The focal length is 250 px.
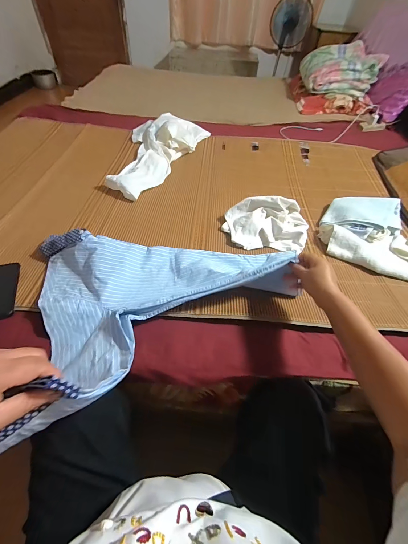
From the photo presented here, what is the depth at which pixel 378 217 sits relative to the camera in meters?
0.771

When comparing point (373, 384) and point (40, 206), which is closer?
point (373, 384)

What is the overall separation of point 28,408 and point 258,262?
22.43 inches

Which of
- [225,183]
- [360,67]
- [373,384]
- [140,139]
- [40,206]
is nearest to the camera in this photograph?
[373,384]

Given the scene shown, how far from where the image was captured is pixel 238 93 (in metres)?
1.677

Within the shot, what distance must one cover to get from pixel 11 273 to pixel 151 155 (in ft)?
2.120

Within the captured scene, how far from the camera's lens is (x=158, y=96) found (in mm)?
1602

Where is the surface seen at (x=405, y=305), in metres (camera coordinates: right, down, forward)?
(0.495, 0.083, 0.624)

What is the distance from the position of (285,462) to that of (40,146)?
1324 mm

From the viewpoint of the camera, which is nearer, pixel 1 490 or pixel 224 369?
pixel 224 369

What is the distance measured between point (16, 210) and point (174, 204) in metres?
0.480

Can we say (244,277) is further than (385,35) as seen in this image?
No

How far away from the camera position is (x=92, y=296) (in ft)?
1.869

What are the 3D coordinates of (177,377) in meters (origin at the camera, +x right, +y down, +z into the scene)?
(-0.056, 0.220, 0.528)

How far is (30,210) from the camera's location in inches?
30.60

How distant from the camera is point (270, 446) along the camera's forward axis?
0.484m

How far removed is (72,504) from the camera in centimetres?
39.4

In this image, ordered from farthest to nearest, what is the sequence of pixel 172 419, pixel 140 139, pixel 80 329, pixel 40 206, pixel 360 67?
pixel 360 67 > pixel 140 139 > pixel 40 206 > pixel 172 419 > pixel 80 329

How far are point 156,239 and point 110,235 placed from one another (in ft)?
0.445

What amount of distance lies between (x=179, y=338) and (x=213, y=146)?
95.3 cm

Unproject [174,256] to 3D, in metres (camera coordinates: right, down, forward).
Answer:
(-0.081, -0.042, 0.684)

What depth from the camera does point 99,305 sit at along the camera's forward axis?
1.823 ft

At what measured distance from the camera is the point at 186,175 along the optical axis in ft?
3.281
